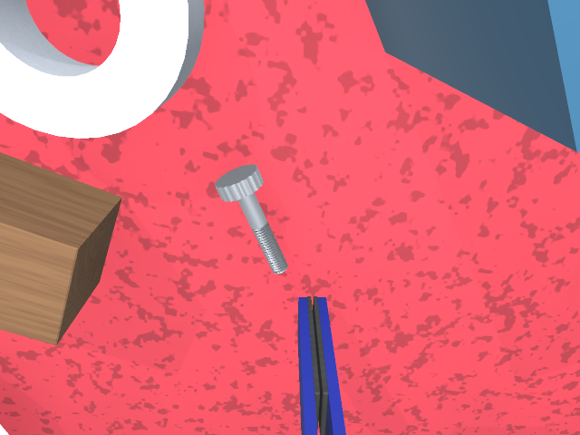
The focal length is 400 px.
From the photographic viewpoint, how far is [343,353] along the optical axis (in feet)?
0.56

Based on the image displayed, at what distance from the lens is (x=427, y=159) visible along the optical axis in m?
0.13

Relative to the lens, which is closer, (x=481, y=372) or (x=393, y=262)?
(x=393, y=262)

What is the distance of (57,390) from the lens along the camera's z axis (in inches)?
7.07

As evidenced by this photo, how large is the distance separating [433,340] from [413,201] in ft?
0.22

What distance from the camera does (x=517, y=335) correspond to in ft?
0.54

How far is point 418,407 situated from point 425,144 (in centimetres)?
12.9

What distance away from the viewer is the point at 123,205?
0.442 feet

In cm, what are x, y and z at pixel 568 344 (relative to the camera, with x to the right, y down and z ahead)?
(11.7, 5.4, 16.7)

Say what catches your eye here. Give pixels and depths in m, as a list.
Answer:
- bolt [242, 190]: 0.117 m

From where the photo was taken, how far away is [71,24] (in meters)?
0.11

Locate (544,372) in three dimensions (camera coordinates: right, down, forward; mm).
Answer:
(112, 68, 175)

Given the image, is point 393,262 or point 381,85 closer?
point 381,85

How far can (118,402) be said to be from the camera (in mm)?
184

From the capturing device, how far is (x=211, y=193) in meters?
0.13

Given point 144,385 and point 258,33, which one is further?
point 144,385

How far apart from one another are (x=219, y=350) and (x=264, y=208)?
0.07 metres

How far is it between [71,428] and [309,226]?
0.526ft
